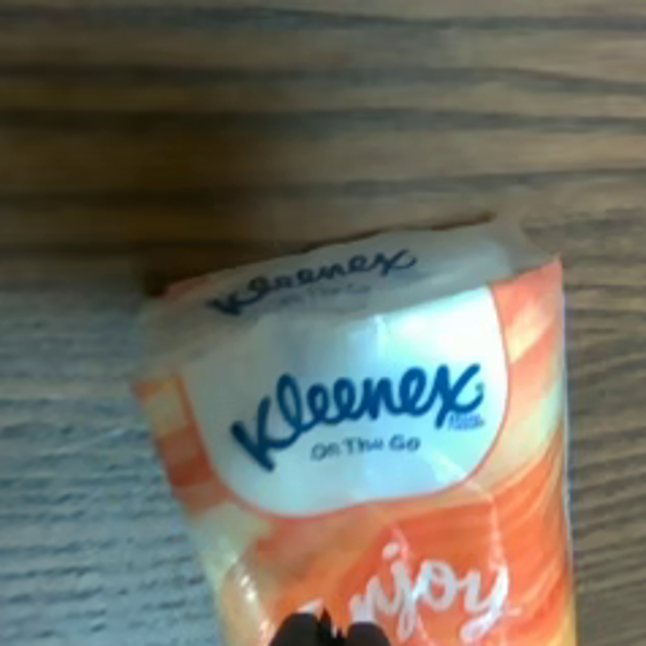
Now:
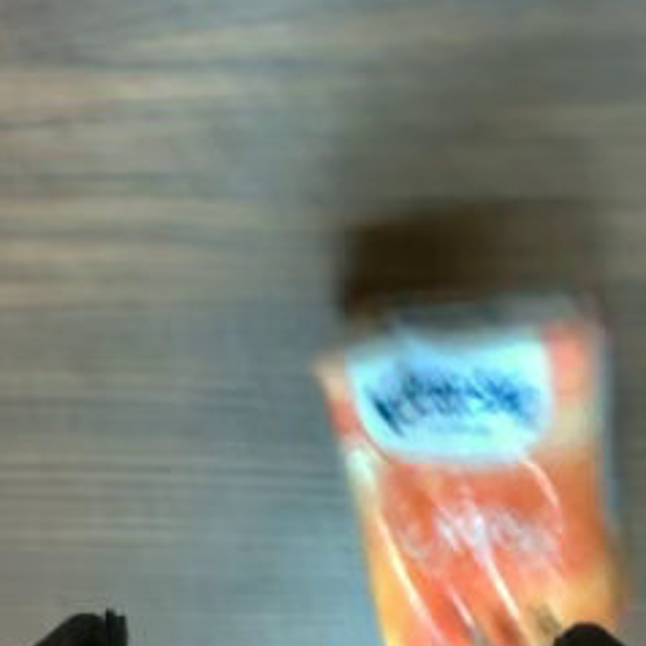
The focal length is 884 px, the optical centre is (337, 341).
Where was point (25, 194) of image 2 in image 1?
out of view
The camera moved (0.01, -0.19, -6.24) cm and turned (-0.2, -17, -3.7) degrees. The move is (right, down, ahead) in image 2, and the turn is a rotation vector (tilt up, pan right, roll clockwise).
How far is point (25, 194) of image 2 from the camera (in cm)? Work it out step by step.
In image 1: out of view, so can't triangulate
Estimated depth ≈ 18.3 cm
